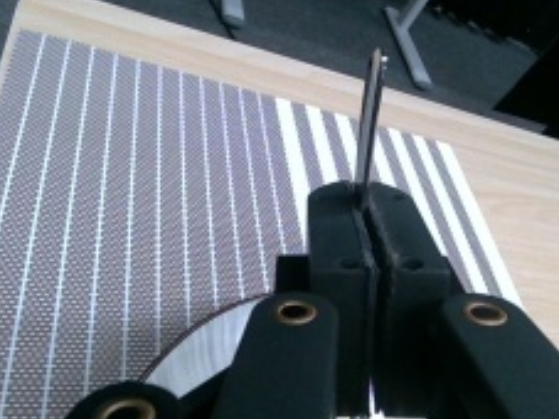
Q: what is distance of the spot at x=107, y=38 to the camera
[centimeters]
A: 32.0 cm
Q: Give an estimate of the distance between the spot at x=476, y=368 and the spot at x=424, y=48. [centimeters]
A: 228.2 cm
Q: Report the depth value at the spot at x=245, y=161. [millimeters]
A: 304 mm
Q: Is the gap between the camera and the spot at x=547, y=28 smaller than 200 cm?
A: No
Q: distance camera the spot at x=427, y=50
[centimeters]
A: 215.4 cm
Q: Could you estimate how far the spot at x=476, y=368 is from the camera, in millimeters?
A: 60 mm
